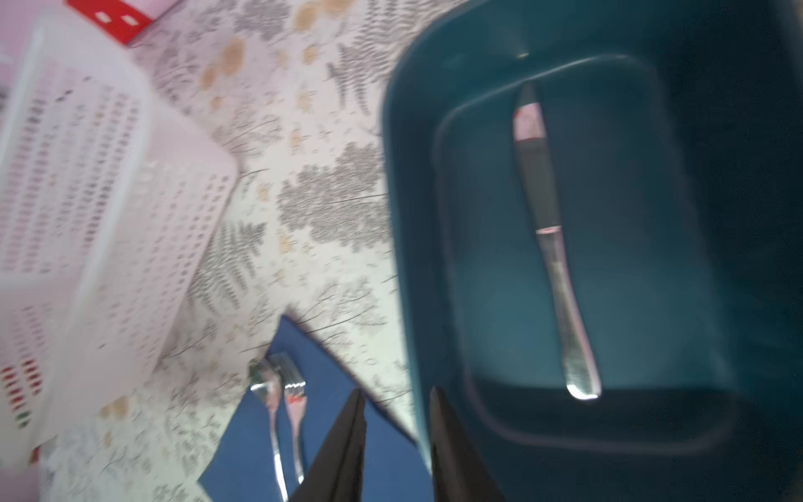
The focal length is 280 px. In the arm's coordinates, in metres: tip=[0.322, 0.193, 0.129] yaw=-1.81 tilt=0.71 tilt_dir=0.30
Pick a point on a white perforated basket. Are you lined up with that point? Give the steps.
White perforated basket: at (98, 272)
Spot straight below the gripper: (458, 342)
Error right in the image ≈ -0.248 m
Error up in the image ≈ 0.046 m
Image right, in the arm's axes = (cos(yaw), sin(yaw)) = (cos(-1.81), sin(-1.81)) = (-0.237, -0.972)
Image up, in the arm's axes = (-sin(yaw), cos(yaw)) = (0.972, -0.237)
Move = error right × image right + error up × image up = -0.248 × (-0.237, -0.972) + 0.046 × (0.972, -0.237) = (0.103, 0.230) m
Target = tip + move = (0.322, 0.193) + (0.103, 0.230) = (0.425, 0.423) m
Distance to move = √(0.103² + 0.230²) = 0.252 m
Lined up (within 0.02 m)? 0.252 ≥ 0.02, so no
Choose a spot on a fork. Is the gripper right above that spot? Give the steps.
Fork: at (294, 380)
Spot straight below the gripper: (458, 342)
Error right in the image ≈ -0.150 m
Error up in the image ≈ -0.044 m
Image right, in the arm's axes = (cos(yaw), sin(yaw)) = (cos(-1.81), sin(-1.81)) = (-0.237, -0.972)
Image up, in the arm's axes = (-sin(yaw), cos(yaw)) = (0.972, -0.237)
Move = error right × image right + error up × image up = -0.150 × (-0.237, -0.972) + (-0.044) × (0.972, -0.237) = (-0.007, 0.156) m
Target = tip + move = (0.322, 0.193) + (-0.007, 0.156) = (0.315, 0.349) m
Distance to move = √((-0.007)² + 0.156²) = 0.156 m
Lined up (within 0.02 m)? 0.156 ≥ 0.02, so no
